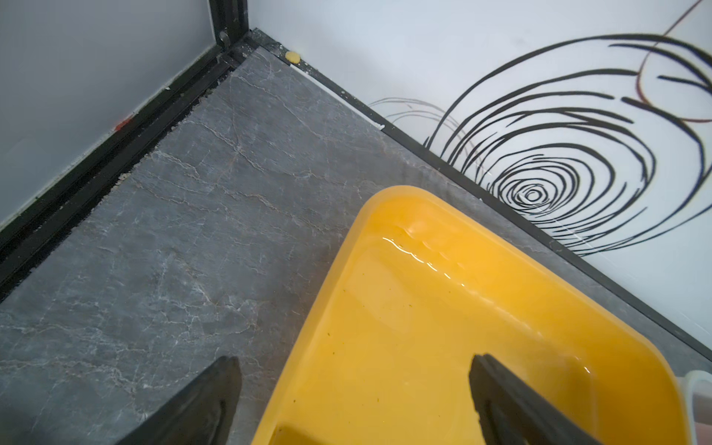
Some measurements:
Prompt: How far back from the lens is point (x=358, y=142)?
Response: 28 cm

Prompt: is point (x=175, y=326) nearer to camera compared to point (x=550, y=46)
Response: yep

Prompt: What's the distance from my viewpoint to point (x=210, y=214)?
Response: 21 cm

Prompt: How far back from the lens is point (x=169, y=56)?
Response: 26 cm

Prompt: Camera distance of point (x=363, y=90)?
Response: 32 cm

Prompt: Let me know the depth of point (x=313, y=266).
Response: 22 cm

